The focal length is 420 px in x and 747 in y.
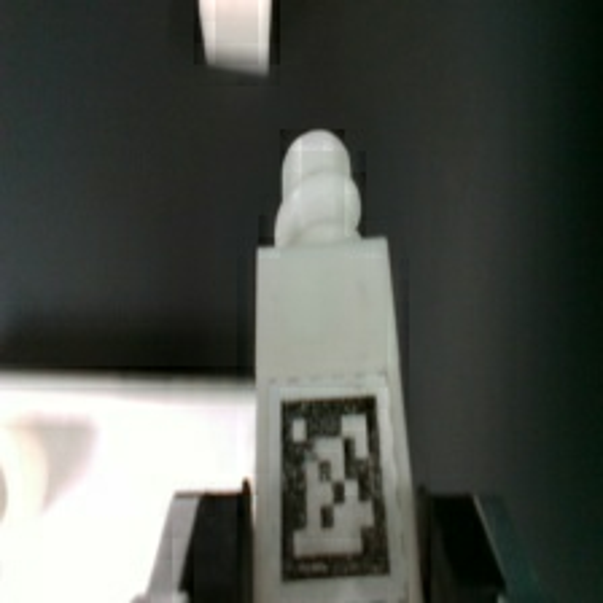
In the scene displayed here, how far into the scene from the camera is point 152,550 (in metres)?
0.188

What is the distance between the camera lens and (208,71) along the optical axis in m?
0.206

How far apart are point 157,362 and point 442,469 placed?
13.9 cm

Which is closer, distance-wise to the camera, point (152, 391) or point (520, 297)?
point (152, 391)

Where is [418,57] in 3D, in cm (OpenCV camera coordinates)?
(5.8, -6.9, 21.9)

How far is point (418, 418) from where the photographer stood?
209 mm

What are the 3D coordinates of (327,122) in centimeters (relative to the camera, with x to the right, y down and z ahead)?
(1.1, -4.9, 21.2)

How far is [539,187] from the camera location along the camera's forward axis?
8.79 inches

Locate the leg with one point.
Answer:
[329, 378]

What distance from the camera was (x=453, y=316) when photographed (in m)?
0.214

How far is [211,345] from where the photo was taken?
19.8 cm

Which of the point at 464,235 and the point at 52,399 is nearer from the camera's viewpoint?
the point at 52,399

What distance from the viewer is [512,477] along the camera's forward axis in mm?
213

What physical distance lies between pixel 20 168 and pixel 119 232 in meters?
0.047

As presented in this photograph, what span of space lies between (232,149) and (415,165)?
0.301 ft

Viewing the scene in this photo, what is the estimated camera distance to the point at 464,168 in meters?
0.219

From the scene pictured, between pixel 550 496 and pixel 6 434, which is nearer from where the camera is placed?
pixel 6 434

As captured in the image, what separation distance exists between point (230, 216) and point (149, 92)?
0.050 meters
